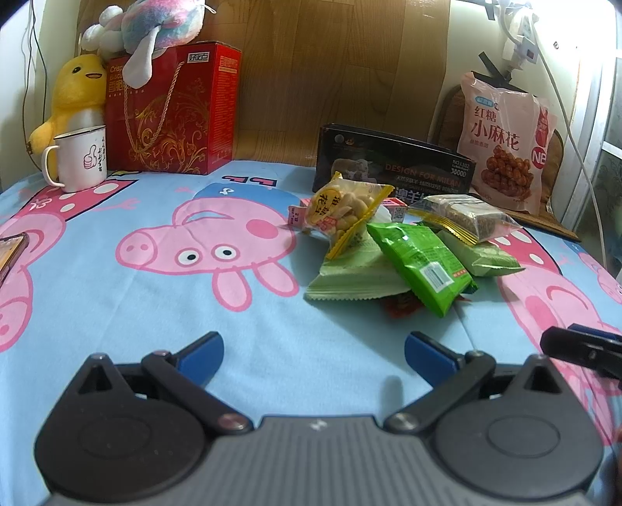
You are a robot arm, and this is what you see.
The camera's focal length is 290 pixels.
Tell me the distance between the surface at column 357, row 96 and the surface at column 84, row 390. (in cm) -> 52.5 centimetres.
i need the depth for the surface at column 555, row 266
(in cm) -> 29.3 centimetres.
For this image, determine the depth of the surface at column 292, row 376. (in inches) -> 5.6 inches.
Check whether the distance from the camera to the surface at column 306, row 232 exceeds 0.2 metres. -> Yes.
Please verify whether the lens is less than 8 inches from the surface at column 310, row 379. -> Yes.
